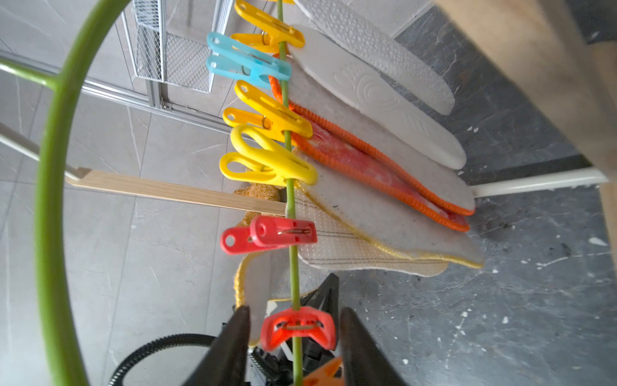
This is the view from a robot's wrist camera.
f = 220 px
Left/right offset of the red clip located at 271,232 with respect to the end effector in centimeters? Left by 1.3 cm
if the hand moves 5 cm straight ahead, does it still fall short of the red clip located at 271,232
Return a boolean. False
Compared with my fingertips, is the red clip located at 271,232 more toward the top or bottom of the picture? Top
